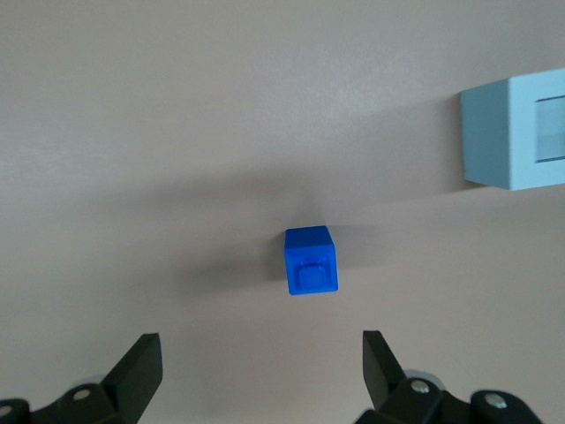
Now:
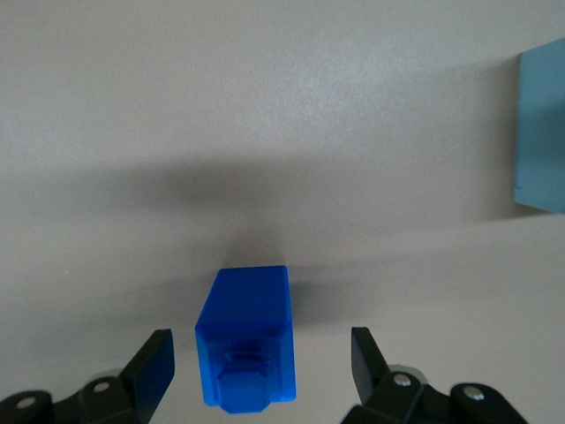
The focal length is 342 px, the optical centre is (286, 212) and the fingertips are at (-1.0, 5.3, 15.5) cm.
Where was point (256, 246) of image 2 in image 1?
[308, 214]
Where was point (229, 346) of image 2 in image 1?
[302, 259]
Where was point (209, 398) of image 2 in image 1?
[293, 289]
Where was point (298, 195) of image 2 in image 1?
[332, 182]
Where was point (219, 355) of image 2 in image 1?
[297, 264]
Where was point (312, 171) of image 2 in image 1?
[339, 168]
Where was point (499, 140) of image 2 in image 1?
[452, 144]
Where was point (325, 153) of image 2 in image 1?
[347, 156]
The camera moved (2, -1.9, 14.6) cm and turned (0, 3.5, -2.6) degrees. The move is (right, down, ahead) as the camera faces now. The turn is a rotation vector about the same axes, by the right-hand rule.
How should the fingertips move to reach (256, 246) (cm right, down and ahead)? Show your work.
Same point in image 1: (308, 214)
Lens distortion: small
With the camera's turn undone = (308, 214) rotated by (0, -3.5, 2.6) degrees = (287, 215)
Disparity in x = 287 − 256 = 31 px
Pixels from centre = 287 − 286 = 1 px
Depth = (focal length × move right − pixels from centre × move ahead) / disparity = (342 × 2 − 1 × 14.6) / 31 = (684 − 14.6) / 31 = 669.4 / 31 = 21.6 cm
Right of the camera = (x − centre x) × depth / focal length = (256 − 286) × 21.6 / 342 = -1.9 cm
Down from the camera = (y − centre y) × depth / focal length = (246 − 212) × 21.6 / 342 = 2.1 cm
From the fingertips = (right, down, depth) − fingertips = (-1.9, 2.1, 21.6) − (-1.0, 5.3, 15.5) = (-0.9, -3.2, 6.1) cm
Between the fingers? no
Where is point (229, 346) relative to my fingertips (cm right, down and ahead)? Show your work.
Same point in image 1: (302, 259)
Lens distortion: small
With the camera's turn undone = (302, 259) rotated by (0, -3.5, 2.6) degrees = (279, 259)
Disparity in y = 259 − 346 = -87 px
Pixels from centre = 259 − 212 = 47 px
Depth = (focal length × move down − pixels from centre × move ahead) / disparity = (342 × (-1.9) − 47 × 14.6) / (-87) = (-649.8 − 686.2) / (-87) = -1336 / (-87) = 15.4 cm
Right of the camera = (x − centre x) × depth / focal length = (229 − 286) × 15.4 / 342 = -2.6 cm
Down from the camera = (y − centre y) × depth / focal length = (346 − 212) × 15.4 / 342 = 6.0 cm
From the fingertips = (right, down, depth) − fingertips = (-2.6, 6.0, 15.4) − (-1.0, 5.3, 15.5) = (-1.6, 0.7, -0.1) cm
Between the fingers? yes
